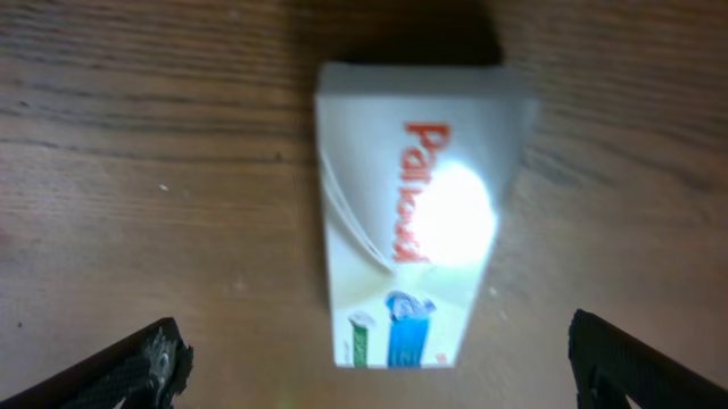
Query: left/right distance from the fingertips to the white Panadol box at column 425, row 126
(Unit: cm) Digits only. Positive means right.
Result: 1.6
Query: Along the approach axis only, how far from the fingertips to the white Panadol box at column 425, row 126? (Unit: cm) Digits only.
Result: 1.6
